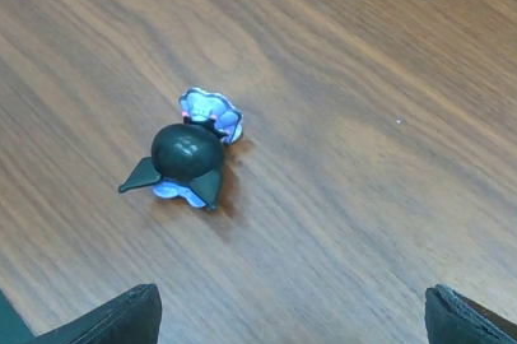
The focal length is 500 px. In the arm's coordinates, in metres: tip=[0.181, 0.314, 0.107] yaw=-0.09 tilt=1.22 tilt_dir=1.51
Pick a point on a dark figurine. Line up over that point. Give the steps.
Dark figurine: at (184, 166)
Where the gripper would land: (309, 338)
Error right in the image ≈ -0.056 m
Error up in the image ≈ 0.076 m
Image right, in the arm's axes = (cos(yaw), sin(yaw)) = (cos(-0.09), sin(-0.09)) = (0.996, -0.090)
Image up, in the arm's axes = (-sin(yaw), cos(yaw)) = (0.090, 0.996)
Move = error right · image right + error up · image up = -0.056 · (0.996, -0.090) + 0.076 · (0.090, 0.996) = (-0.049, 0.081) m
Goal = tip + move = (0.181, 0.314) + (-0.049, 0.081) = (0.132, 0.395) m
Length of the move = √((-0.049)² + 0.081²) = 0.095 m
Lined up already (within 0.02 m)? 0.095 ≥ 0.02, so no
